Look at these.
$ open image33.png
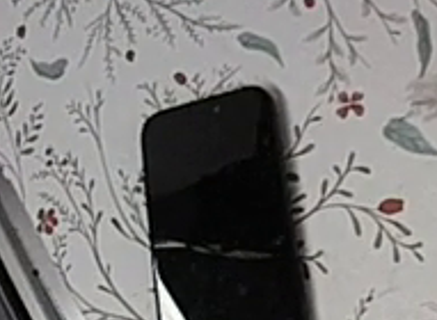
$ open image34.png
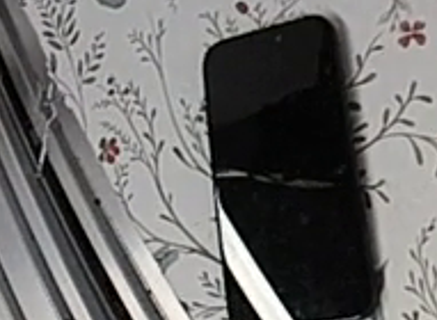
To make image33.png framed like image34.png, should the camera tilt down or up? down
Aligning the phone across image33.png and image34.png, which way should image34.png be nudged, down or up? down
